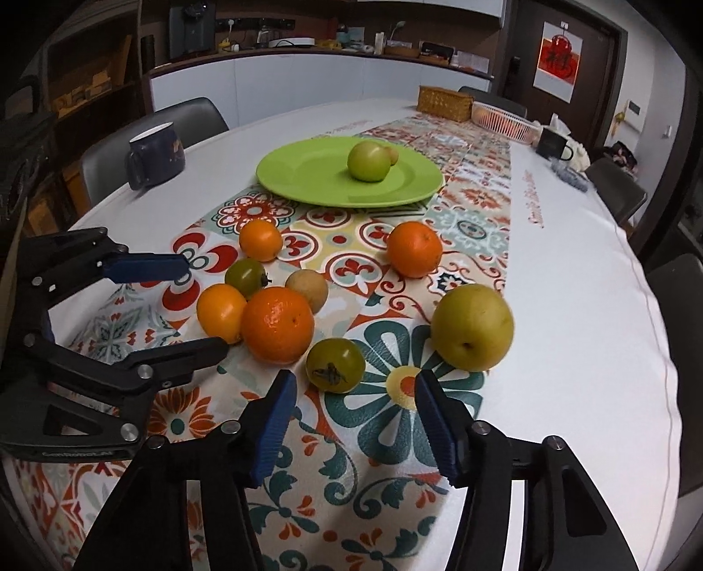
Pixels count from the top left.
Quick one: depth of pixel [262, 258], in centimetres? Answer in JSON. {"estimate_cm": 18.8}
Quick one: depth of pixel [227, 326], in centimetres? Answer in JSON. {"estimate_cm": 13.6}
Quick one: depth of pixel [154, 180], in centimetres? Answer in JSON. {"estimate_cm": 29.0}
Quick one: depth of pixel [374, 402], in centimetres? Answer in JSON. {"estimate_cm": 13.6}
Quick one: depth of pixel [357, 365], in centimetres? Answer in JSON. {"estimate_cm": 12.7}
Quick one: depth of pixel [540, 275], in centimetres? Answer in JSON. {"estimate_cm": 21.5}
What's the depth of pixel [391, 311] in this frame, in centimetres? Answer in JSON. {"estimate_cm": 17.6}
